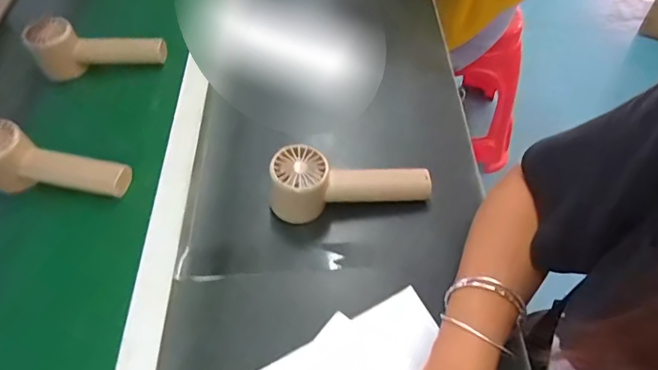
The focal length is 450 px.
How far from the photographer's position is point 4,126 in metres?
0.468

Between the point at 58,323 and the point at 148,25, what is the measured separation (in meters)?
0.554

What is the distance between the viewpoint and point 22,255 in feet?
1.524

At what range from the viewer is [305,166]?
416 mm

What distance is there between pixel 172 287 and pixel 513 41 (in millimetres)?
926

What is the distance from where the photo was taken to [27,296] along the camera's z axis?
1.490 feet

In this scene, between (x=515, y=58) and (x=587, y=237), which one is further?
(x=515, y=58)

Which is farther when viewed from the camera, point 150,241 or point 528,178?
point 150,241

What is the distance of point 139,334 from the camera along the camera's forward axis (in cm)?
38.2

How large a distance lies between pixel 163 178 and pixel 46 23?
26.3 cm

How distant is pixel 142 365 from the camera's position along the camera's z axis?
366mm

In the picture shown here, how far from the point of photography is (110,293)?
495 millimetres

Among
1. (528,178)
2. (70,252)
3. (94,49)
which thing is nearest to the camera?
(528,178)

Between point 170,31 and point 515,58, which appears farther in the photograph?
point 515,58

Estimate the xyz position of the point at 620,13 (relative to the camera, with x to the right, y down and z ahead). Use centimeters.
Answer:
(118.8, -69.9, 177.9)

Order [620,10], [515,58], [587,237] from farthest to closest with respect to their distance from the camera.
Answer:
[620,10] > [515,58] > [587,237]

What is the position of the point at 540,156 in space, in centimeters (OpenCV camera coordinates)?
(17.5, -2.4, 36.4)

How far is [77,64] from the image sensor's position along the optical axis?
1.878 feet

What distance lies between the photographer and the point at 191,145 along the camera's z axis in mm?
501

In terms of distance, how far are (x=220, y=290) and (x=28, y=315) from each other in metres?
0.202

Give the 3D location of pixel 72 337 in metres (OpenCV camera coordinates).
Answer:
(-0.259, 0.154, 0.462)

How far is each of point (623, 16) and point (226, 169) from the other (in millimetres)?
1932

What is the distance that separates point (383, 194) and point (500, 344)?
17.7 centimetres
